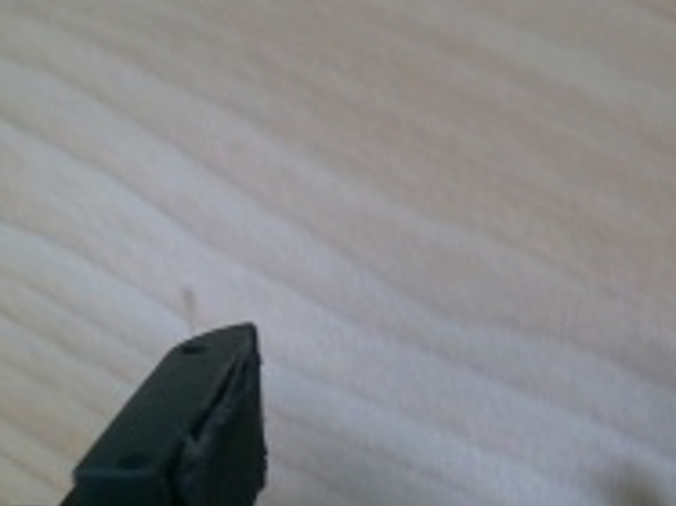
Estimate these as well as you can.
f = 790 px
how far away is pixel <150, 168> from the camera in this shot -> approximately 15.1 centimeters
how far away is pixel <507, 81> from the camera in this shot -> approximately 15.7 centimeters
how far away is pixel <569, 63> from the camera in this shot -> approximately 15.8 centimeters
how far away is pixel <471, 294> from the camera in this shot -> approximately 13.1 centimeters
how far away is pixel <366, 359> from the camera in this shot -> approximately 12.6 centimeters
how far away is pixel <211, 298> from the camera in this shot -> approximately 13.4 centimeters
